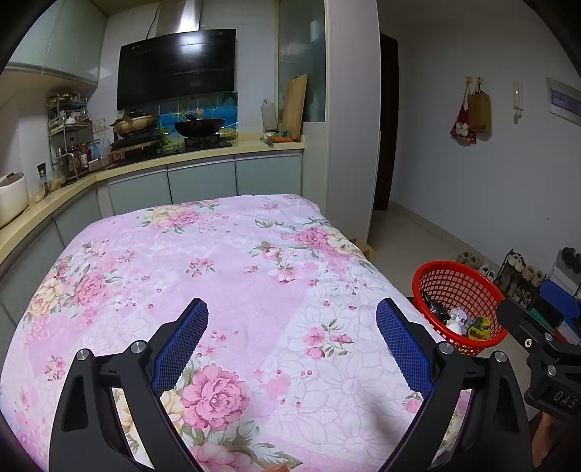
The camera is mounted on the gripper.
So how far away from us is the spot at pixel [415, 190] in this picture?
Somewhere near 2.07 metres.

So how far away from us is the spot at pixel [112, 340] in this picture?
Somewhere near 0.19 metres.

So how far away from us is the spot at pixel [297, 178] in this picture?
Somewhere near 1.27 metres.

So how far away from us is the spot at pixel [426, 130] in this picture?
Somewhere near 1.70 metres.

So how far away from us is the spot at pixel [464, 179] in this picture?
Somewhere near 1.48 metres.

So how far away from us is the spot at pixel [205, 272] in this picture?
Somewhere near 0.32 metres.

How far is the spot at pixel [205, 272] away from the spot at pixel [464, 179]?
Around 2.11 metres, point to point.

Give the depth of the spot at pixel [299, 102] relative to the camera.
It's about 1.07 metres away.

